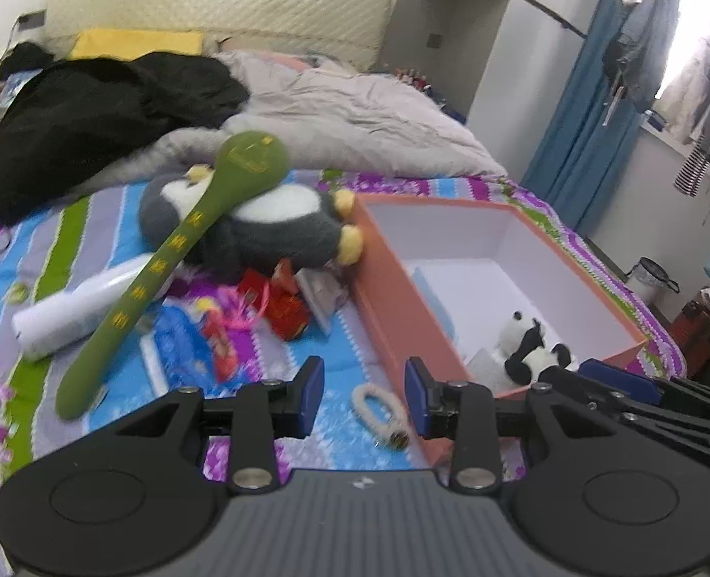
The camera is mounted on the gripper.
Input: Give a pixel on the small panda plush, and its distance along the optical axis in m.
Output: <531, 347>, 0.445 metres
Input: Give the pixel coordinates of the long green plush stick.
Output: <178, 248>
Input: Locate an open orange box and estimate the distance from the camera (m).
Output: <391, 309>, 0.428 metres
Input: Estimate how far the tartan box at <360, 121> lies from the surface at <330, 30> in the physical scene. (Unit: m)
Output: Not visible.
